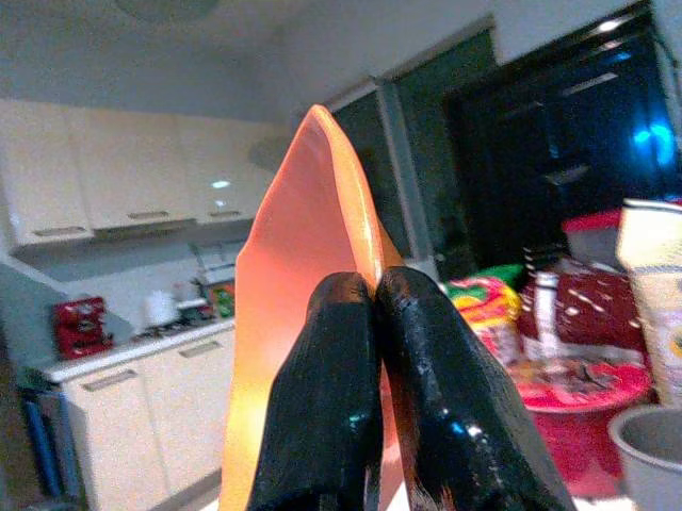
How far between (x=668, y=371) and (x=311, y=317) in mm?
357

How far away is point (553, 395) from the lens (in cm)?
36.5

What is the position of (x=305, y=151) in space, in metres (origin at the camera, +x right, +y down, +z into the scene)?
(-0.011, -0.031, 0.137)

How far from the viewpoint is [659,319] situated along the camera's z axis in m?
0.321

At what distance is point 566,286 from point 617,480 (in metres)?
0.184

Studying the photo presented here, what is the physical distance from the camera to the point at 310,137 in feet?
0.433

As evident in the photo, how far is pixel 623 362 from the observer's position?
39.6 cm

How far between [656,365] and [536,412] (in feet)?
0.316

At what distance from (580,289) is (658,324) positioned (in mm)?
119

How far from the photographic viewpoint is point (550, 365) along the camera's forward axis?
1.425 feet

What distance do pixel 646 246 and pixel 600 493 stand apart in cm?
20.2

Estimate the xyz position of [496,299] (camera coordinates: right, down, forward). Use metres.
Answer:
(0.198, 0.066, 0.539)

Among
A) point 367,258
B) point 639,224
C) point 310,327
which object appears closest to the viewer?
point 310,327

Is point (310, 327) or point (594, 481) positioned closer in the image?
point (310, 327)

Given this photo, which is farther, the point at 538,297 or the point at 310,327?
the point at 538,297

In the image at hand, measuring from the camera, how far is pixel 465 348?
6.4 cm

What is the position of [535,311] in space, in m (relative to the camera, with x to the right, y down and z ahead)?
(0.217, 0.071, 0.471)

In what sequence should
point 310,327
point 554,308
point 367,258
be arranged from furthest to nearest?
point 554,308
point 367,258
point 310,327

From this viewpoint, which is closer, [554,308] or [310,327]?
[310,327]

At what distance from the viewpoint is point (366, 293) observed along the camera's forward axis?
8.3cm

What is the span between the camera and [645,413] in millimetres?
309

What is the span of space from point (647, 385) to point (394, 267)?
1.212 feet

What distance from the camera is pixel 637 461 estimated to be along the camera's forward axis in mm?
265
